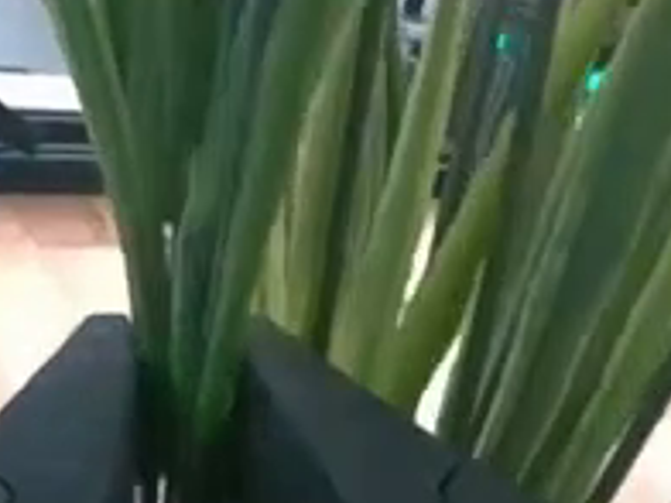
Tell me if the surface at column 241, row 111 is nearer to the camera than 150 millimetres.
yes
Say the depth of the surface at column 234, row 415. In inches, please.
3.7 inches
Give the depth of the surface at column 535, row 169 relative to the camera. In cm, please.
12.3 centimetres
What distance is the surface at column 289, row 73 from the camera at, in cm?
9.7 centimetres
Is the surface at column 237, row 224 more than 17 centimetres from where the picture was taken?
no
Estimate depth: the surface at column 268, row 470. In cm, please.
8.7 centimetres
